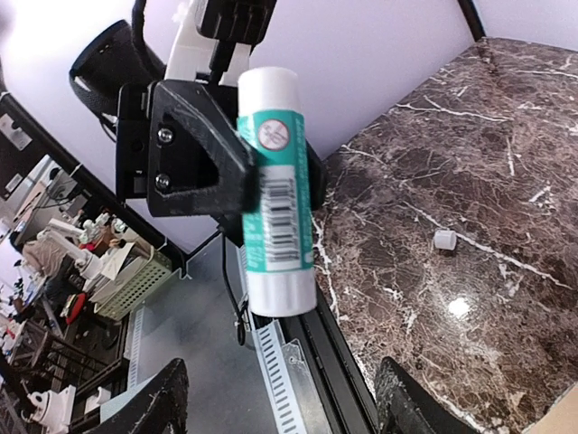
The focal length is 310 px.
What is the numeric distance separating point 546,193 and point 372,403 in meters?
0.33

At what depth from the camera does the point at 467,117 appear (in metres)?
0.47

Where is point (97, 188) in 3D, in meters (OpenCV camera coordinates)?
(-0.410, -0.065, 0.607)

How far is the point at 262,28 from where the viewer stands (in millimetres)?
137

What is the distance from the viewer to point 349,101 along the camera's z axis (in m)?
0.67

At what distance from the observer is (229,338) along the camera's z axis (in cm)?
48.7

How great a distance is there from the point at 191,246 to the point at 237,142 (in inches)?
28.00

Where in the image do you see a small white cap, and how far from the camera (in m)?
[443, 239], 0.344 m

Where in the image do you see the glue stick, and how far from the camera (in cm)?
[275, 199], 9.4 cm

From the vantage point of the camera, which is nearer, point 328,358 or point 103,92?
point 103,92

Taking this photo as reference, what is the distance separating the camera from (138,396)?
6.7 cm

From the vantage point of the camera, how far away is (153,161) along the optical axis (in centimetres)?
13.4

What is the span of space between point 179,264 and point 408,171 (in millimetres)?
584

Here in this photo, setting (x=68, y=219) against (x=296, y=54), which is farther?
(x=68, y=219)

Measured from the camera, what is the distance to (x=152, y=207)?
0.14 meters

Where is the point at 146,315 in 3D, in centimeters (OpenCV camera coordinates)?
(-34.3, 24.9, 71.6)

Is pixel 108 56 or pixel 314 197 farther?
pixel 108 56

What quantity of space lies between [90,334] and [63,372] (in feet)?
2.49

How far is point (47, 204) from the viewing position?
2.385ft
